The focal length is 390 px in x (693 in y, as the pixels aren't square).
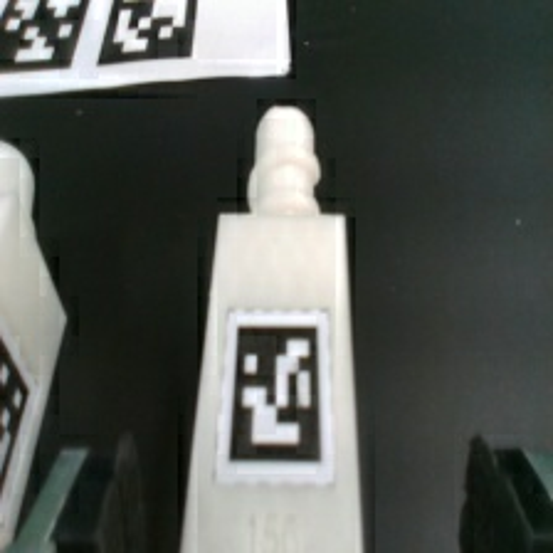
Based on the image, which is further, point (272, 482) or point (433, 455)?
point (433, 455)

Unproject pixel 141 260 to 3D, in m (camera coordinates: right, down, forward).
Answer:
(-0.053, -0.003, 0.149)

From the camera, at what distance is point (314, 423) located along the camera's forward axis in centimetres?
8.4

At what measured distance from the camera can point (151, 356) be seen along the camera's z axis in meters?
0.132

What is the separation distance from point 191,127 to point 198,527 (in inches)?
4.88

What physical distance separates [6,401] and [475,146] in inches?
7.02

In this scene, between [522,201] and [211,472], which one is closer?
[211,472]

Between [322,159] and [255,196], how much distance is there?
57 millimetres

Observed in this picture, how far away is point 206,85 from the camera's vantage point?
191 mm

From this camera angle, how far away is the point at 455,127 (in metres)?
0.175

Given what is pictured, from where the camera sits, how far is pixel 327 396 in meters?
0.087

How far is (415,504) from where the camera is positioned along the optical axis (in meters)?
0.111

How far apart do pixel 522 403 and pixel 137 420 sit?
12.1 centimetres

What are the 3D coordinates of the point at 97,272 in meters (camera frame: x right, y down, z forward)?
(-0.069, 0.000, 0.147)

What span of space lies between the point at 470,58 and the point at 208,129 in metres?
0.131

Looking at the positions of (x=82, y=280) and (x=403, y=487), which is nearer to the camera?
(x=403, y=487)

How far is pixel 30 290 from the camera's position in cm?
11.6

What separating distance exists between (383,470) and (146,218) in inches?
4.12

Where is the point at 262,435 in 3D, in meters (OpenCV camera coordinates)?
(-0.004, 0.020, 0.084)

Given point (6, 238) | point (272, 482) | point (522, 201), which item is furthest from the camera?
point (522, 201)

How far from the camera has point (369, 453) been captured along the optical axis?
0.385 ft

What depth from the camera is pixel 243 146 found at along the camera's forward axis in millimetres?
173

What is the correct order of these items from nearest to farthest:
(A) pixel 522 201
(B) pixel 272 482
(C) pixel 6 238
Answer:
(B) pixel 272 482 → (C) pixel 6 238 → (A) pixel 522 201
